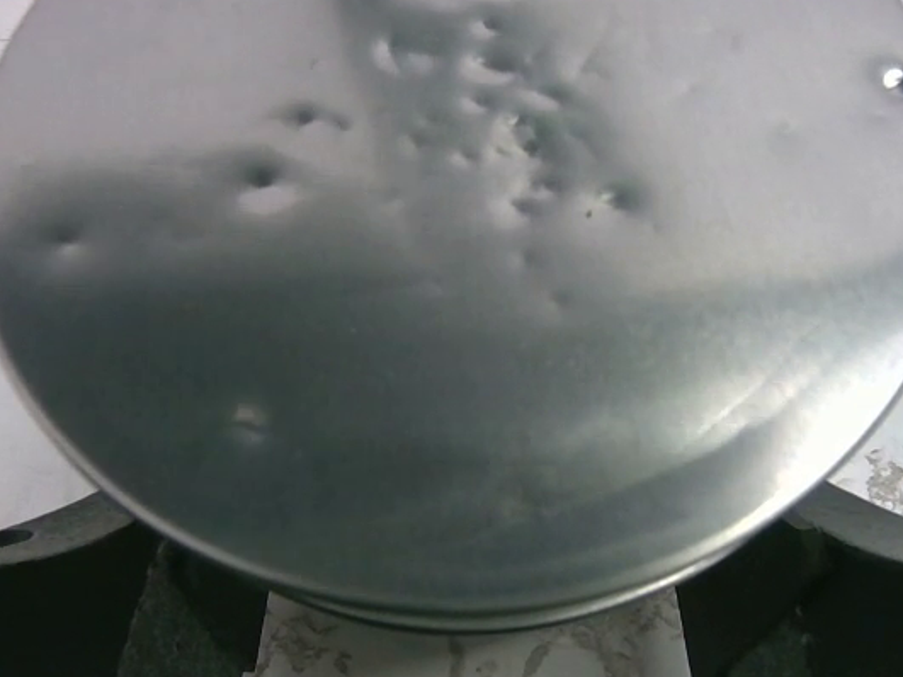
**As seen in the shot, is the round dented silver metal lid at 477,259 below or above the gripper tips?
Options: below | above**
above

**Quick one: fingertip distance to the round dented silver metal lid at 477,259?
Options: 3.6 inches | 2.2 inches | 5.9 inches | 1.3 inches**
3.6 inches

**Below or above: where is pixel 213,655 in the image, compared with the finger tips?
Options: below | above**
below

